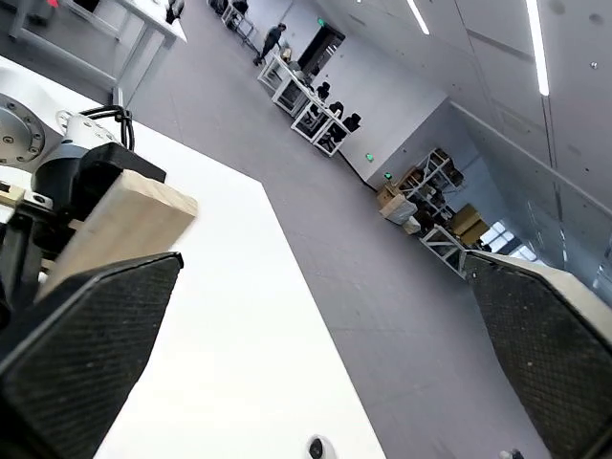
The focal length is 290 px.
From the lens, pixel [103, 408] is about 6 cm away.
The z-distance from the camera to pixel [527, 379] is 7 cm.
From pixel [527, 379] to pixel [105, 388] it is 9 cm.
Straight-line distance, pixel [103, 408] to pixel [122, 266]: 3 cm.
